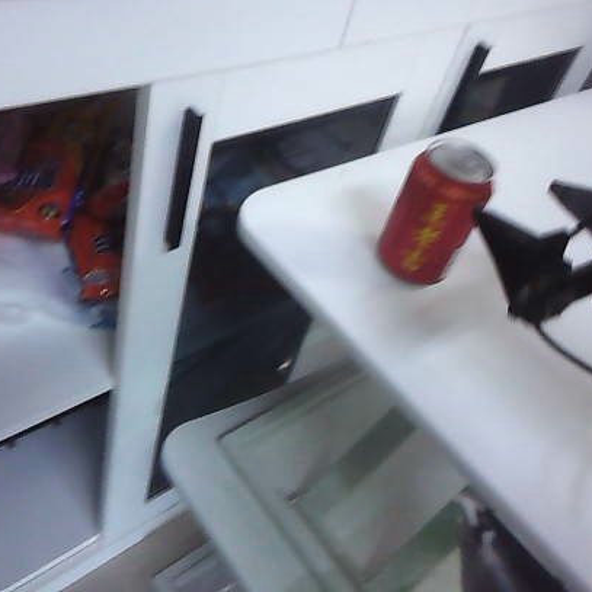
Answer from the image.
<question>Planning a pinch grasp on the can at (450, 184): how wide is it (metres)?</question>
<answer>0.061 metres</answer>
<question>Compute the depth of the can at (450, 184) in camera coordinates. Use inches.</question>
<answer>19.1 inches</answer>
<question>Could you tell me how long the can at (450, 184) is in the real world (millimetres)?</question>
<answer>122 millimetres</answer>
